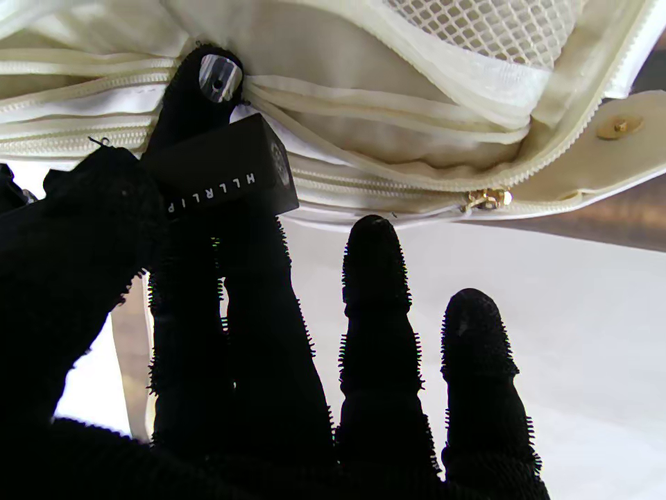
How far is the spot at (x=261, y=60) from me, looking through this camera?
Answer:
It's about 12.5 centimeters away.
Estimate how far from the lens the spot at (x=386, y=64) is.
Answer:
Roughly 11.5 centimeters from the viewpoint.
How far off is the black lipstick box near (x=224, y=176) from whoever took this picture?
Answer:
11.0 centimeters, roughly.
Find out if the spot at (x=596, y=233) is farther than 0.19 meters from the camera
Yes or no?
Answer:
yes
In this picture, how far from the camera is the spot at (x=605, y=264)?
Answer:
About 40.6 centimeters from the camera.
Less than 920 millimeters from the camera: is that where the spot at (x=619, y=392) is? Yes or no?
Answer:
yes
